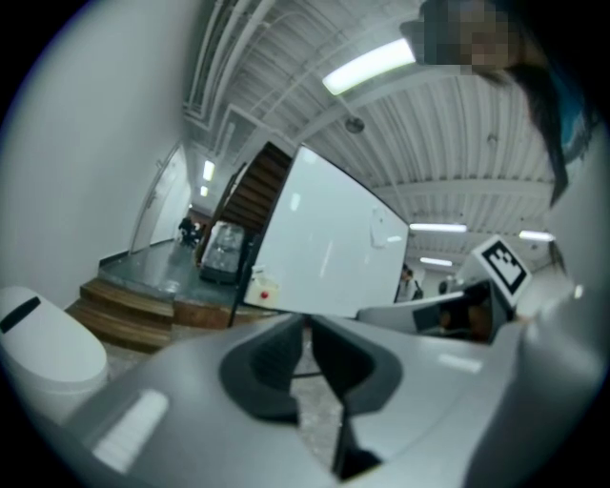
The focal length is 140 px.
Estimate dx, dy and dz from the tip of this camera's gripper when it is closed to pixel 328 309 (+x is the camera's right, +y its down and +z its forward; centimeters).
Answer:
(12.6, 33.3, 70.4)

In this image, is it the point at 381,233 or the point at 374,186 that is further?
the point at 374,186

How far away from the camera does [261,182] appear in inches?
108.01

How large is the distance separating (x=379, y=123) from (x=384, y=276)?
1843 millimetres

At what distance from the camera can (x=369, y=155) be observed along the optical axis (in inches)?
79.32

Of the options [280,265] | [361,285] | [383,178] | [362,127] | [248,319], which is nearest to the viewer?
[280,265]

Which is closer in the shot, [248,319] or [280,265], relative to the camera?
[280,265]

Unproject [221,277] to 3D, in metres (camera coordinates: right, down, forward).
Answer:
(-1.506, 0.585, 2.315)

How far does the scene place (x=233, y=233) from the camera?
2.57m

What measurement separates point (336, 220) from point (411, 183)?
2.37 m

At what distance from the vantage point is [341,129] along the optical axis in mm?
1692

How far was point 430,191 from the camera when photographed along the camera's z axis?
1941 millimetres

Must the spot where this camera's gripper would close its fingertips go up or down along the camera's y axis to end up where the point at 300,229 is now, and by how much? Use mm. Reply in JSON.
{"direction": "up", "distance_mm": 136}

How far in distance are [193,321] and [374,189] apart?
369.5 centimetres

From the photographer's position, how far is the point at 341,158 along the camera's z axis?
2.29 meters

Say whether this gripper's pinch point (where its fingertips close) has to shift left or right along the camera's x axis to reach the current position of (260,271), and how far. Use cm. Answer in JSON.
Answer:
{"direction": "left", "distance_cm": 20.5}

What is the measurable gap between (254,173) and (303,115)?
4.587 ft

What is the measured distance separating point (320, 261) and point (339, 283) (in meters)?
0.20

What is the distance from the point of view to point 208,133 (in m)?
1.96

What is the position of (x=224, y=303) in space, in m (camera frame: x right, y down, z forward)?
(-1.069, 0.768, 1.661)

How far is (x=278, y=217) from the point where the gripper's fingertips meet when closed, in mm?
621

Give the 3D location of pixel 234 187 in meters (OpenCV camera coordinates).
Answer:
(-1.552, -1.266, 2.826)

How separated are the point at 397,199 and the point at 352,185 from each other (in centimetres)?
252.6

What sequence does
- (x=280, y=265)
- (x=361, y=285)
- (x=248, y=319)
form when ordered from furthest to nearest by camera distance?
(x=248, y=319) → (x=361, y=285) → (x=280, y=265)

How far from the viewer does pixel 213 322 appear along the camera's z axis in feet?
4.58

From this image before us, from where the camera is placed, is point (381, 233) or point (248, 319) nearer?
point (381, 233)

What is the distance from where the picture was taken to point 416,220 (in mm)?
3111
